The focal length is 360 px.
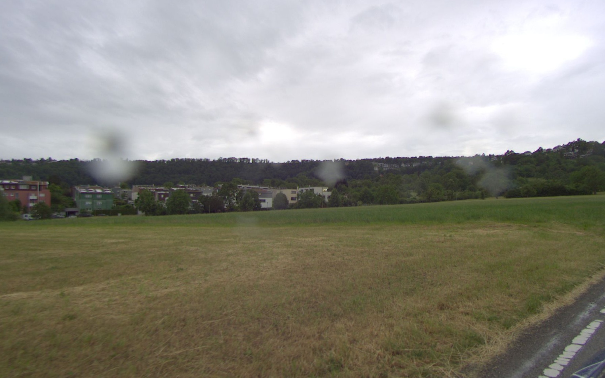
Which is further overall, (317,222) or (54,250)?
(317,222)

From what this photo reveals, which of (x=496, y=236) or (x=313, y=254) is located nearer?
(x=313, y=254)

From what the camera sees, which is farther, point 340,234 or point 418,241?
point 340,234

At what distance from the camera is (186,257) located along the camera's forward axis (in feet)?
29.9

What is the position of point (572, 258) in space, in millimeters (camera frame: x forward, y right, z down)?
(8589, 6297, 1572)

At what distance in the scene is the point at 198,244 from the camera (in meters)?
12.4

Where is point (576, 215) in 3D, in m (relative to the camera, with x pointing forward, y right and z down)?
(19.42, 14.42, 1.37)

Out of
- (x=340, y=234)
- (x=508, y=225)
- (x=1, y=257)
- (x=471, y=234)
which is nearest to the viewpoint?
(x=1, y=257)

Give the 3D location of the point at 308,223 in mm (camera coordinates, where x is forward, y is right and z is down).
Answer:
(21280, 338, 1976)

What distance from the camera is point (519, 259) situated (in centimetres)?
838

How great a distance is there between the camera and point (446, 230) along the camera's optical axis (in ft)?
50.6

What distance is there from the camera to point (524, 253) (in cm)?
892

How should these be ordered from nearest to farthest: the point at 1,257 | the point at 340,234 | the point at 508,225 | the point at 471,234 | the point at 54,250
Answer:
the point at 1,257 → the point at 54,250 → the point at 471,234 → the point at 340,234 → the point at 508,225

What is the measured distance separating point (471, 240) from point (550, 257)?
2548mm

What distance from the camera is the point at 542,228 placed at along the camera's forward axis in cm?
1492

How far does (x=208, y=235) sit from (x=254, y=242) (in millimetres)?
3866

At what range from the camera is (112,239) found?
49.9 feet

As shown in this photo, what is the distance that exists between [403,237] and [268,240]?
4787 mm

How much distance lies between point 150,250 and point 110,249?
177 cm

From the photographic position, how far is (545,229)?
14.3 m

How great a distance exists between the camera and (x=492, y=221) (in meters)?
17.4

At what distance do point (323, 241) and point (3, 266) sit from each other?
8.62 meters

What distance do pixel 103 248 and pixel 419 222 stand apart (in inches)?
571
